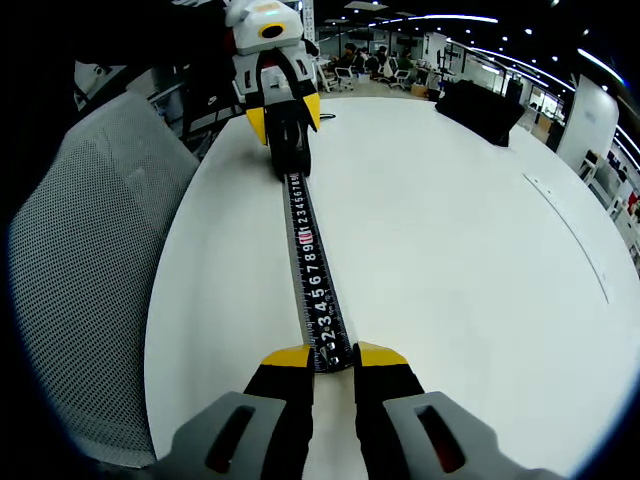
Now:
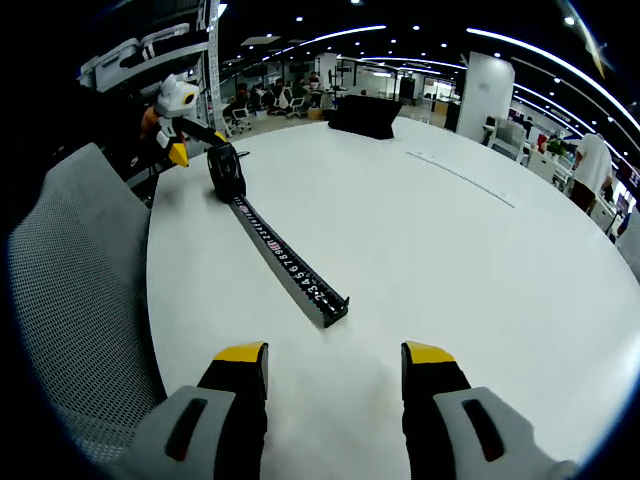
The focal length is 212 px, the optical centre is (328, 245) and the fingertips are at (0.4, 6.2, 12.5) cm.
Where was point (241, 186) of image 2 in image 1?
[304, 161]
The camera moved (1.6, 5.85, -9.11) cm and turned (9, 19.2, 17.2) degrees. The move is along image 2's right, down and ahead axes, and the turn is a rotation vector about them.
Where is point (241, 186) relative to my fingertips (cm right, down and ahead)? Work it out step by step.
Same point in image 1: (304, 161)
Lens distortion: too large to triangulate
Depth by eye ~ 29.9 cm
Right of the camera ~ -13.4 cm
Down from the camera ~ -9.1 cm
Offset = (right, down, depth) - fingertips = (-13.4, -9.1, 29.9) - (0.4, 6.2, 12.5) = (-13.8, -15.3, 17.4) cm
Between the fingers? no
